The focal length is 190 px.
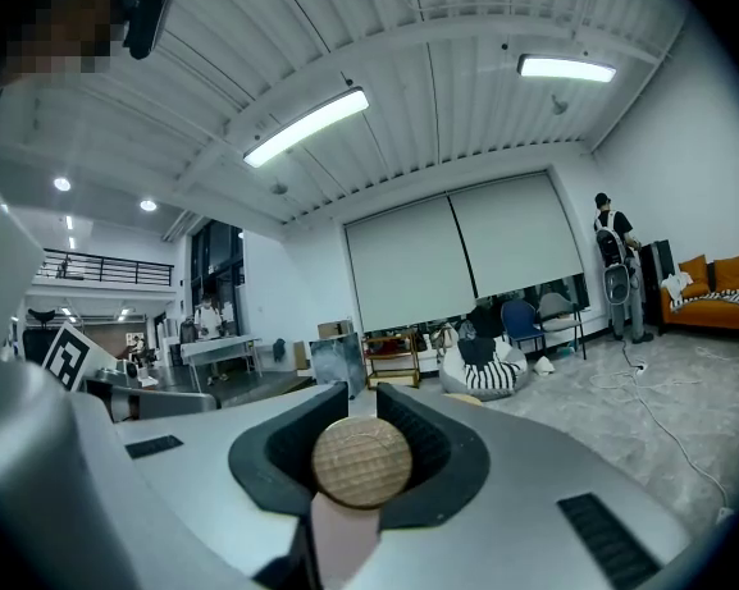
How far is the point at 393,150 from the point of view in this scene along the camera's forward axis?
6.882 feet

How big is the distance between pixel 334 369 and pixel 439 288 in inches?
73.21

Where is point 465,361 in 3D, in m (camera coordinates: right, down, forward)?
(1.138, 0.792, 2.102)

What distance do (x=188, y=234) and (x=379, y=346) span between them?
7579 mm

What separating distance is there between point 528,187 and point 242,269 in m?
6.26

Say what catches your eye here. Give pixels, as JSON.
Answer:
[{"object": "small container", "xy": [361, 462]}]

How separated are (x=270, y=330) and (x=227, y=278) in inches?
96.41

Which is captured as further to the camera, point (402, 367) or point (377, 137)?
point (402, 367)

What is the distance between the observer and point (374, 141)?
189.8cm

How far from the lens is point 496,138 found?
1938 millimetres

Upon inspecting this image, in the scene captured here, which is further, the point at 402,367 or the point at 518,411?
the point at 402,367

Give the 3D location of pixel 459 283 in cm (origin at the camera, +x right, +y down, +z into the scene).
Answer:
(130.7, -16.2, 267.0)

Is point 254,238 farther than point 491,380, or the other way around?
point 254,238

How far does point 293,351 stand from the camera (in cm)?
321.2

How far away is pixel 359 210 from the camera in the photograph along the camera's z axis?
9.586 ft

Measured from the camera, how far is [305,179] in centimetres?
233.9

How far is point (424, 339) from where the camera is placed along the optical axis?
2.68 m

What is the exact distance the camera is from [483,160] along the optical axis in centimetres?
227.0
